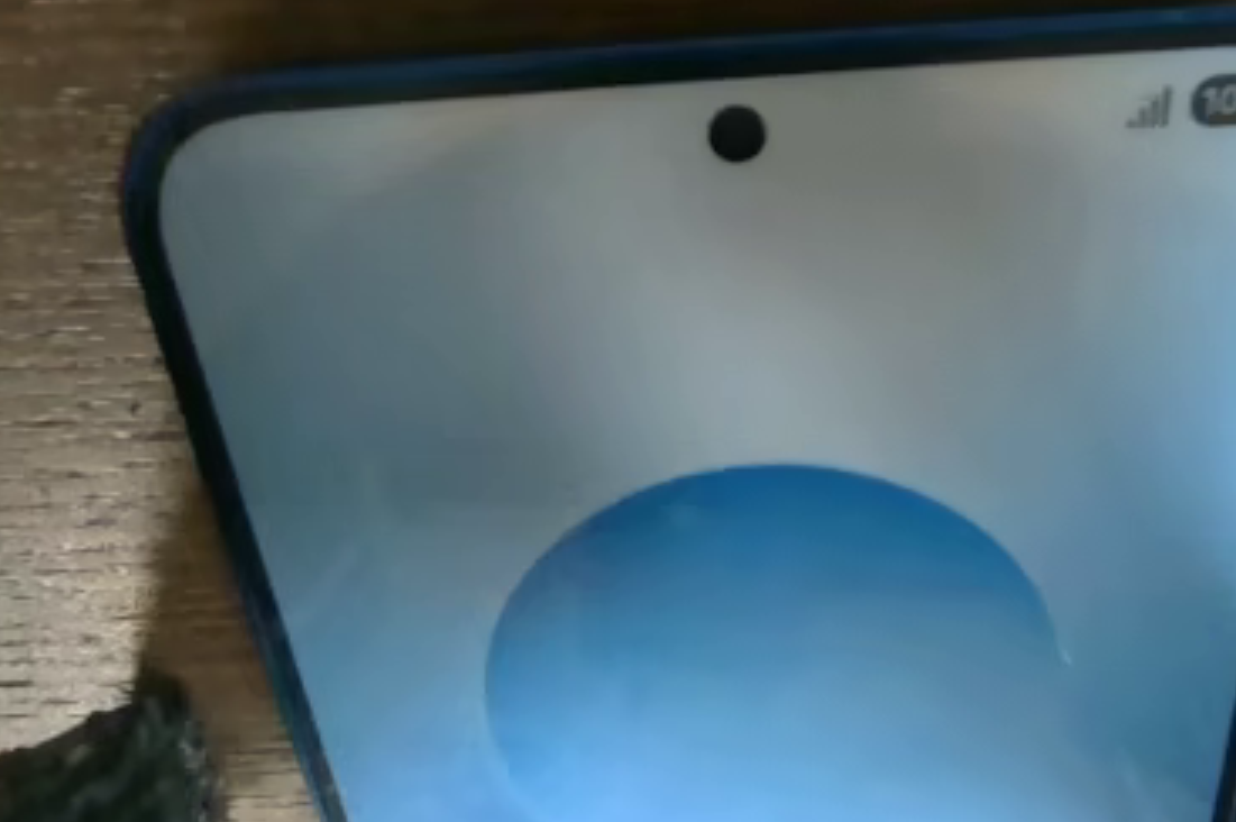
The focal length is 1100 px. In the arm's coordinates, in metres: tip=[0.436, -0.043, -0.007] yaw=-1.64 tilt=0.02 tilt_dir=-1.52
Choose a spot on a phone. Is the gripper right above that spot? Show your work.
Phone: at (759, 365)
Going straight down, the gripper lands at: (714, 772)
Error right in the picture ≈ 0.003 m
Error up in the picture ≈ 0.041 m
Picture right, in the arm's axes = (cos(yaw), sin(yaw)) = (cos(-1.64), sin(-1.64)) = (-0.069, -0.998)
Picture up, in the arm's axes = (-sin(yaw), cos(yaw)) = (0.998, -0.069)
Move = error right × picture right + error up × picture up = 0.003 × (-0.069, -0.998) + 0.041 × (0.998, -0.069) = (0.041, -0.006) m
Target = tip + move = (0.436, -0.043) + (0.041, -0.006) = (0.477, -0.049) m
Length of the move = √(0.041² + (-0.006)²) = 0.041 m
Lined up (within 0.02 m)? 0.041 ≥ 0.02, so no
